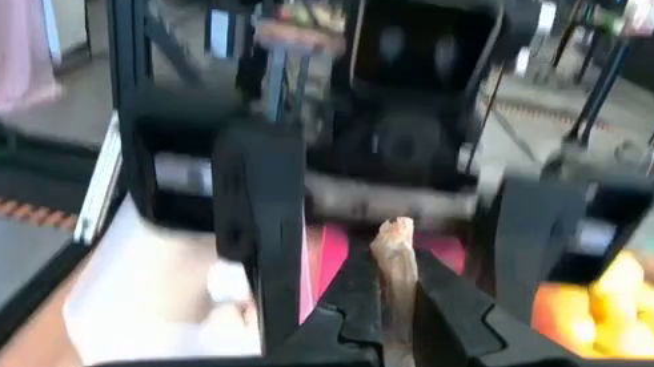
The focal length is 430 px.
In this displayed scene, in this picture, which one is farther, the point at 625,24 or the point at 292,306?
the point at 625,24

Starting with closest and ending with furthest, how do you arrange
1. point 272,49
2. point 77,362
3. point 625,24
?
point 77,362 → point 272,49 → point 625,24

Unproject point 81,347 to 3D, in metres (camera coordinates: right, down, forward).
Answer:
(-0.182, 0.123, 0.326)

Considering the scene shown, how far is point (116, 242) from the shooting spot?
43.4cm

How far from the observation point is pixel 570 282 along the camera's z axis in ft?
0.552

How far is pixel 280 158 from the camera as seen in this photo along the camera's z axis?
131mm

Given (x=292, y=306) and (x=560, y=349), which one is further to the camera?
(x=292, y=306)

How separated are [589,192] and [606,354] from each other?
0.370 meters

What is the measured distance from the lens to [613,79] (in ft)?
12.063

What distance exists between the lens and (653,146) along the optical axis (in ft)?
12.400

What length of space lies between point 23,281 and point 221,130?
40.4 centimetres

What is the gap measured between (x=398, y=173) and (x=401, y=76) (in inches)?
1.34

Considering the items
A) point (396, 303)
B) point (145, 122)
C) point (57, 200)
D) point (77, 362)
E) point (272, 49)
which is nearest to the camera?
point (396, 303)

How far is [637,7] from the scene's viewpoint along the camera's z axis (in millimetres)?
3817

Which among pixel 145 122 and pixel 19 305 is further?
pixel 19 305

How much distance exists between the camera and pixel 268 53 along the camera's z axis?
186.1cm

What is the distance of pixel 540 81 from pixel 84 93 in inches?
192.29

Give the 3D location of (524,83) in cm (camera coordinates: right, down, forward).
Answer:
(238.8, -121.8, 520.1)

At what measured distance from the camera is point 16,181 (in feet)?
1.858

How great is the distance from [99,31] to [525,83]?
4.541 m

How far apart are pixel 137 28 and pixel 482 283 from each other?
1.554 feet

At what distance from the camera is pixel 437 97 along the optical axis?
0.154 metres

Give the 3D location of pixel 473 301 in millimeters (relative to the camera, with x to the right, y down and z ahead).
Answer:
(26, 21, 75)
